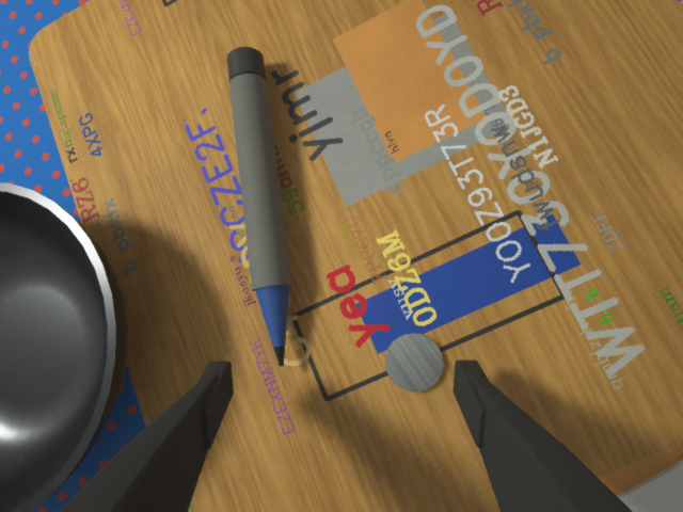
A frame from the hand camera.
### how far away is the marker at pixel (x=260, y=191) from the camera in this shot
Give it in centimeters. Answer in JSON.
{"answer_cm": 15.5}

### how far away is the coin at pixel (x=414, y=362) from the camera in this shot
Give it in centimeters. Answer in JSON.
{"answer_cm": 14.9}

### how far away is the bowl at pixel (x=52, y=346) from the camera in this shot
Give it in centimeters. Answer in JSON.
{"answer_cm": 17.3}

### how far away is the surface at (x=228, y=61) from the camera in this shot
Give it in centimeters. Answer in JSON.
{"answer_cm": 16.6}

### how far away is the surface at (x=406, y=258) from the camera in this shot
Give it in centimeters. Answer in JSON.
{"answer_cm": 15.6}

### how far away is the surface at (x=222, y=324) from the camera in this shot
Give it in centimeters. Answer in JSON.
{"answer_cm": 16.6}

